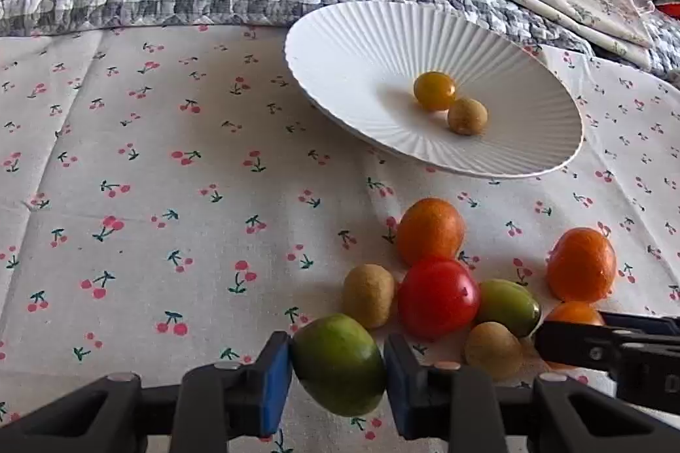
Operator: If a depth map placed the green fruit at (x=336, y=357) at the distance where the orange tomato at (x=430, y=228) really is, would the mapped distance for the green fruit at (x=336, y=357) be too high or too low?
Robot: Too high.
Operator: If the picture loses rows of pixels from its bottom, does the orange tomato at (x=430, y=228) outlast the green fruit at (x=336, y=357)?
Robot: Yes.
Operator: Applying a synthetic depth-of-field filter focused right near the lens, which would lose more detail, the green fruit at (x=336, y=357) or the orange tomato at (x=430, y=228)?
Robot: The orange tomato.
